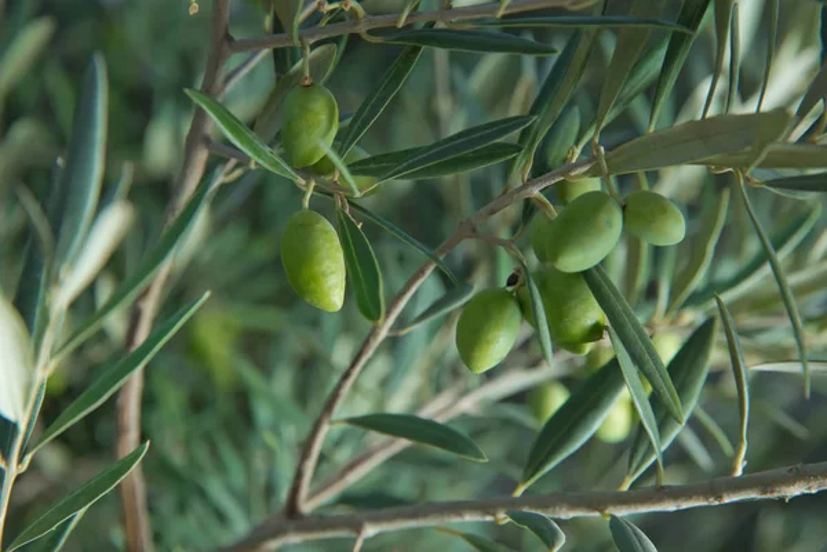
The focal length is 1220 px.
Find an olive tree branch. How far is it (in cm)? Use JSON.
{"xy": [388, 323], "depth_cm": 30.5}
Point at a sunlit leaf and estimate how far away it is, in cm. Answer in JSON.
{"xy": [470, 42], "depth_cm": 27.3}
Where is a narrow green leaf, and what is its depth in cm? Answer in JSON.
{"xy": [587, 22], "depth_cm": 25.6}
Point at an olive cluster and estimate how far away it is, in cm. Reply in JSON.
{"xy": [564, 272], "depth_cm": 29.4}
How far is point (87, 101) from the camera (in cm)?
33.8
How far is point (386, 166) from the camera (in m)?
0.299
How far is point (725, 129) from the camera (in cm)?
25.8
